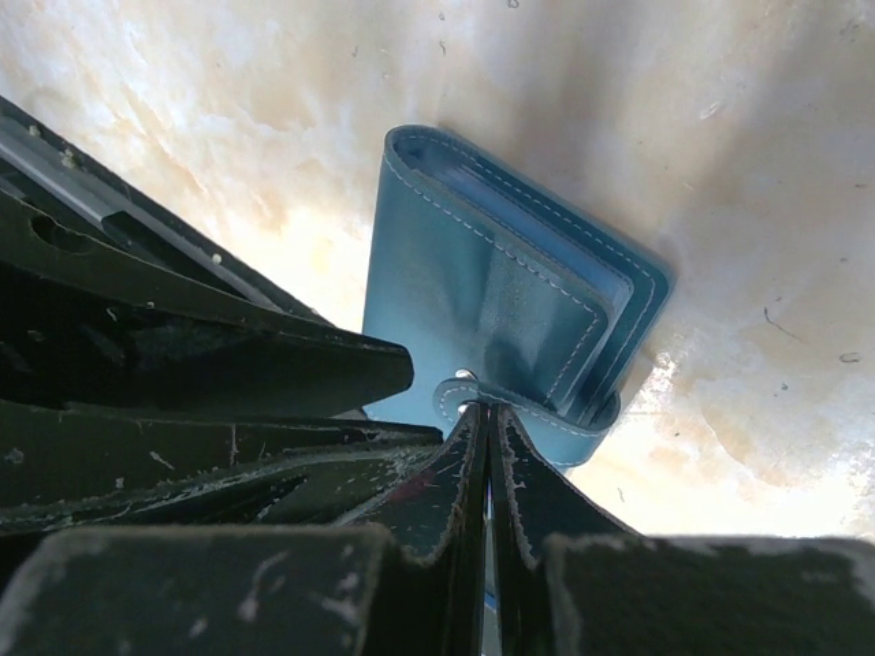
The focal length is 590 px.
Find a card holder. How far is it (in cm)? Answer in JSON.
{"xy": [516, 294], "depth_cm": 13.4}
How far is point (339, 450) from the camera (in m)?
0.12
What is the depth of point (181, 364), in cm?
12.0
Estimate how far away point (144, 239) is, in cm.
30.5
